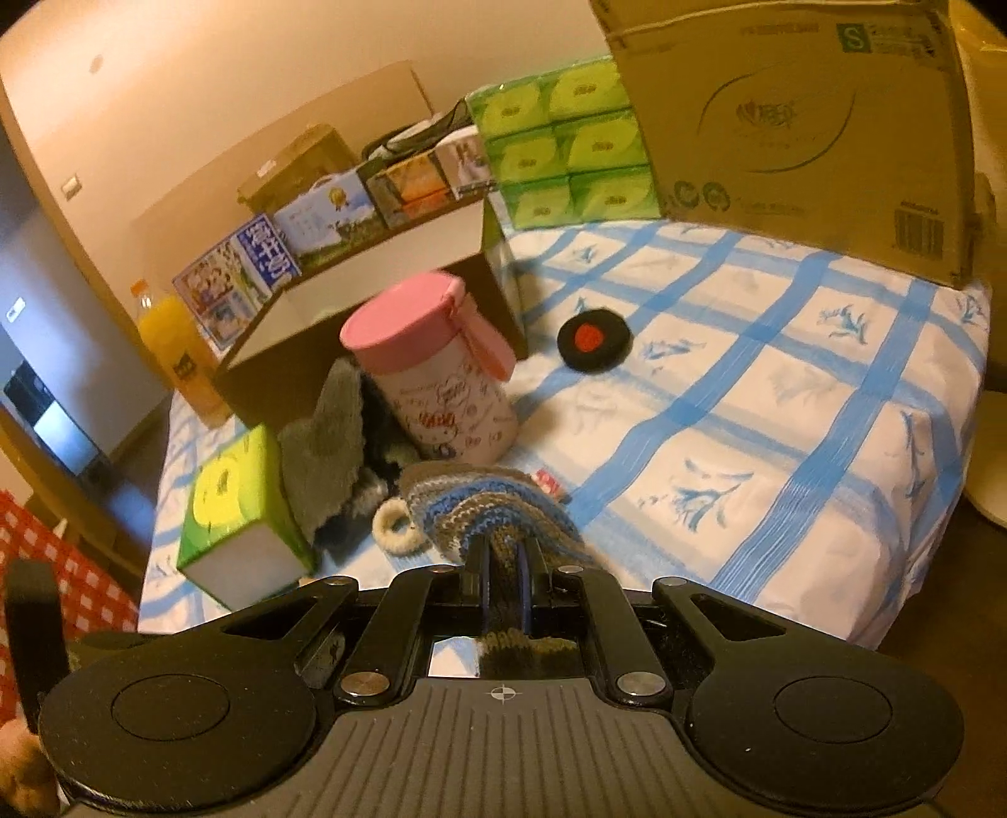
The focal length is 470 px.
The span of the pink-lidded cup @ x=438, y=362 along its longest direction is 156 mm.
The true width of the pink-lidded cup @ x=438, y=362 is 93 mm.
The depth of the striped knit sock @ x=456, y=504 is 141 mm.
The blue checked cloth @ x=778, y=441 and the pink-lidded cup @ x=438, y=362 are 233 mm apart.
